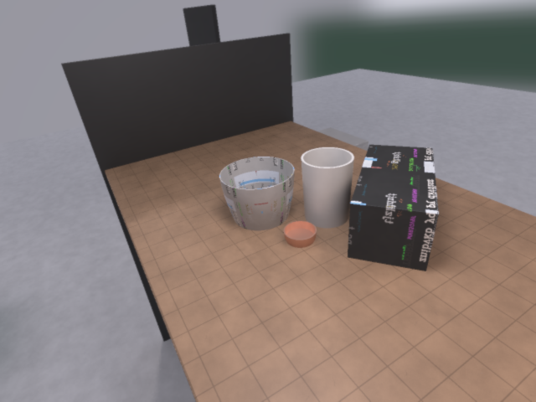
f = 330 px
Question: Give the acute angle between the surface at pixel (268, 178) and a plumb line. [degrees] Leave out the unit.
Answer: 9

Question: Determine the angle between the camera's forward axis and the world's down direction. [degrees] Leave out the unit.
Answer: 60

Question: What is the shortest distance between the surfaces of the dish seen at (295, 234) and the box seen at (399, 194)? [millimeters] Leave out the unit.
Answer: 62

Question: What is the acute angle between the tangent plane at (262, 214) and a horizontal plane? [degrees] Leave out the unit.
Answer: 80

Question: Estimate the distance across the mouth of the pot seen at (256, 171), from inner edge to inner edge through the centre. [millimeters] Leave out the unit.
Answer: 146

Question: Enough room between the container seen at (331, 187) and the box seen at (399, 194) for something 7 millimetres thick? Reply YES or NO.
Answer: YES

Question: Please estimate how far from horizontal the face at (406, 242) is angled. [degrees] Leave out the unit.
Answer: 90

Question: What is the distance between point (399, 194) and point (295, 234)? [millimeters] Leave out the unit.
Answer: 202

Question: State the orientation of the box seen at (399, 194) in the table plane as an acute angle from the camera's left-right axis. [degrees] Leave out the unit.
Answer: 69

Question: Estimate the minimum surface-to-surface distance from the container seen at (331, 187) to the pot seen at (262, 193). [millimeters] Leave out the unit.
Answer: 15

